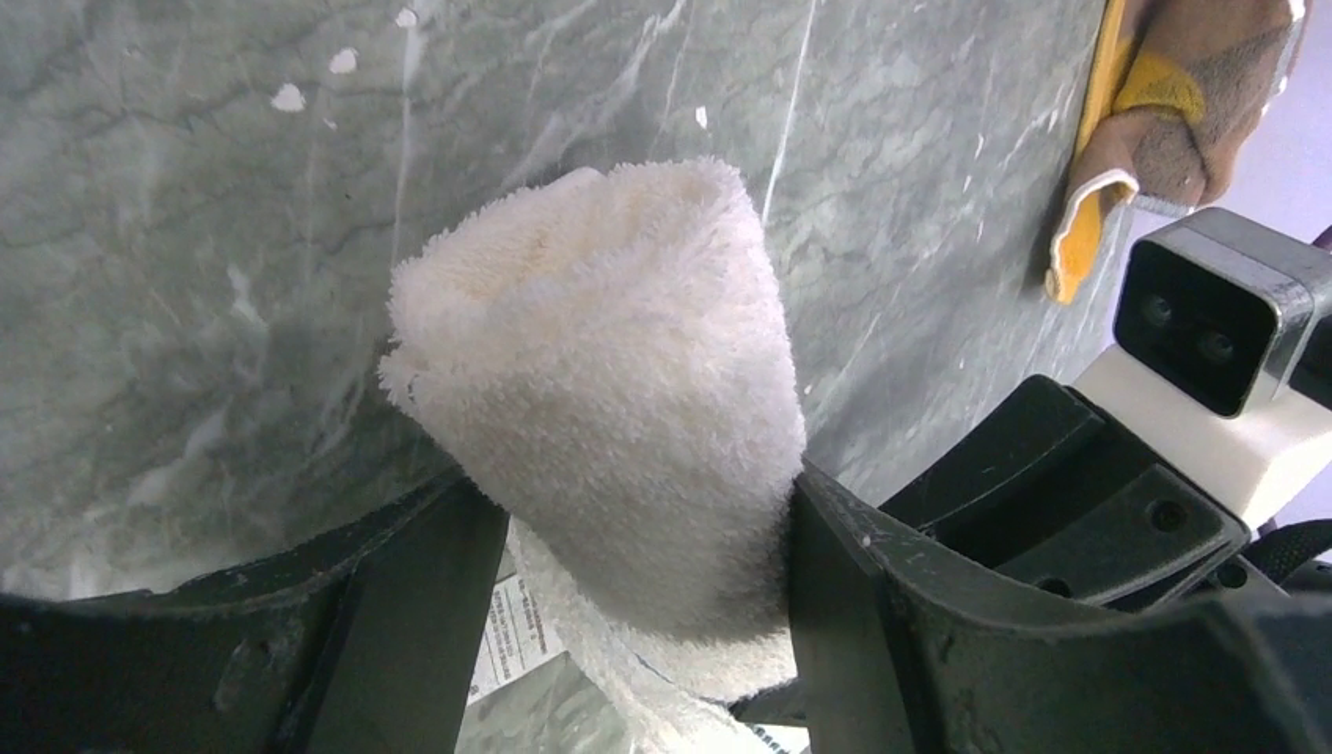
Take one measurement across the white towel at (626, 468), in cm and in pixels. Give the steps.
Real span: about 5.8 cm
Endpoints: (487, 494), (805, 435)
Apparent span = sqrt((805 - 487)^2 + (494 - 435)^2) = 323 px
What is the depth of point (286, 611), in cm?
6.5
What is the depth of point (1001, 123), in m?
0.283
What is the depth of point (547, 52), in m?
0.133
